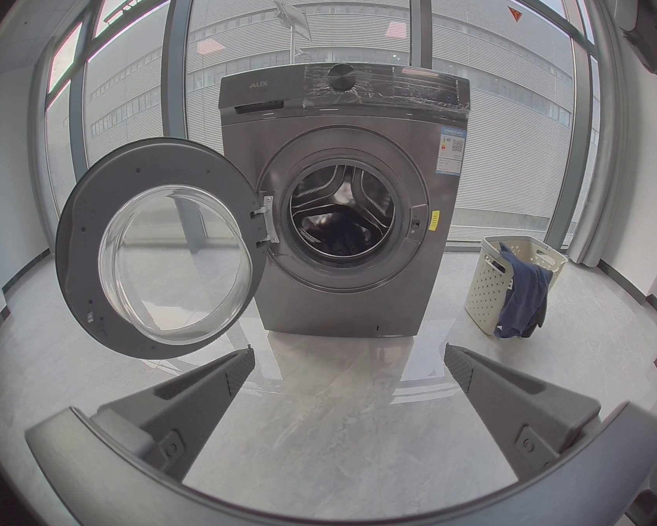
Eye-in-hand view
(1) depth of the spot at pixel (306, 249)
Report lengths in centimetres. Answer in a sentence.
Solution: The camera sees the spot at pixel (306, 249) at a depth of 60.7 cm.
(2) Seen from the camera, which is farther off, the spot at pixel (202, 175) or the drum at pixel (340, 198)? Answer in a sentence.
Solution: Of the pair the spot at pixel (202, 175) and the drum at pixel (340, 198), the one farther out is the drum at pixel (340, 198).
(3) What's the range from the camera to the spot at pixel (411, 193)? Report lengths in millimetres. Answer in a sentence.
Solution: Along the camera's viewing axis, the spot at pixel (411, 193) is 447 mm out.
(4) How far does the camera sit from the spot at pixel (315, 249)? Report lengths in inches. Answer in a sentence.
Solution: The spot at pixel (315, 249) lies at roughly 25.1 in from the camera.
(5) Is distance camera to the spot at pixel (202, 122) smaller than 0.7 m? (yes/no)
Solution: no
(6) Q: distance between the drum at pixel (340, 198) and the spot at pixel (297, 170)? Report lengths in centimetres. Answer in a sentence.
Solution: As the crow flies, the drum at pixel (340, 198) to the spot at pixel (297, 170) is 32.3 cm.
